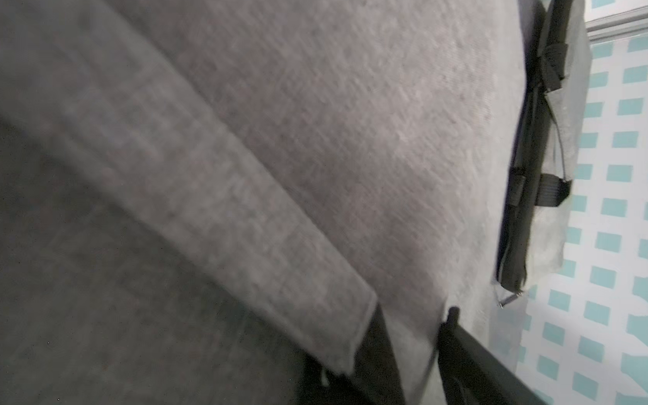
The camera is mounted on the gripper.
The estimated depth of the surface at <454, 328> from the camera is four inches.
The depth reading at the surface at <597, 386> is nineteen inches.
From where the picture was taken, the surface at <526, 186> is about thirteen inches away.
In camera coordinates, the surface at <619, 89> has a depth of twenty inches.
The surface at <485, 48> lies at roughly four inches from the camera.
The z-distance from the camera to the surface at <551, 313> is twenty-one inches.
